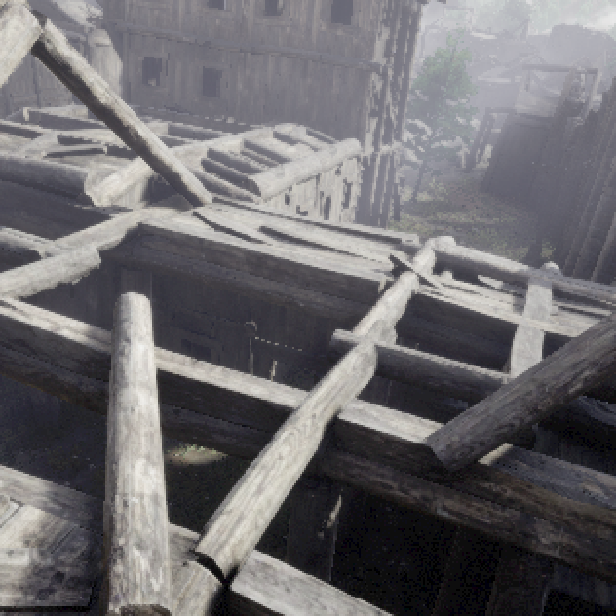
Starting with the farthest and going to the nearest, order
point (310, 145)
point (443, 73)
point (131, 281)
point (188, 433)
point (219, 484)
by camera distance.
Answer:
point (443, 73) > point (310, 145) > point (219, 484) > point (131, 281) > point (188, 433)

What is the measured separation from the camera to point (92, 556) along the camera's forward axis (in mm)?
4081

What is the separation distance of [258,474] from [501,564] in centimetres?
291

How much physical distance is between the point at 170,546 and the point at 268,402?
230cm

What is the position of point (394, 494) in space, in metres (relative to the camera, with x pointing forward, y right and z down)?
(6.10, 0.88, 1.90)

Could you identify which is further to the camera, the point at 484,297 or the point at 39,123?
the point at 39,123

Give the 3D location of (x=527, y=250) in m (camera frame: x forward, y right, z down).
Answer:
(34.88, 11.83, -2.82)

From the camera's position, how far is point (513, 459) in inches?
230

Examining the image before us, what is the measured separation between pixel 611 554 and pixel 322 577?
10.2 ft

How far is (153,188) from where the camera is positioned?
1359 cm

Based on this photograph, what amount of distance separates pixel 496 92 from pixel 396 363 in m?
72.0

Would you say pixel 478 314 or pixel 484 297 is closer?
pixel 478 314

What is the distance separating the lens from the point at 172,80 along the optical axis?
24631mm

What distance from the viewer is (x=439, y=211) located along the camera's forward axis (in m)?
39.8

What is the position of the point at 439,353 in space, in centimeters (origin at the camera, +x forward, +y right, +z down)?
(1268, 266, 100)

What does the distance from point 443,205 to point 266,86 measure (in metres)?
20.2

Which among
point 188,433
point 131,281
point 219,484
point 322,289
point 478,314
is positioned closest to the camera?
point 188,433

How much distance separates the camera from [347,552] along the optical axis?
11.9m

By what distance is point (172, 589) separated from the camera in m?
3.68

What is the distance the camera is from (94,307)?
12.3 m

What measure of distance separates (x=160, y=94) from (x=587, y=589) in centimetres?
2227

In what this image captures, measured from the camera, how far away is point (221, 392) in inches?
256

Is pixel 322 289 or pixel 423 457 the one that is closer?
pixel 423 457
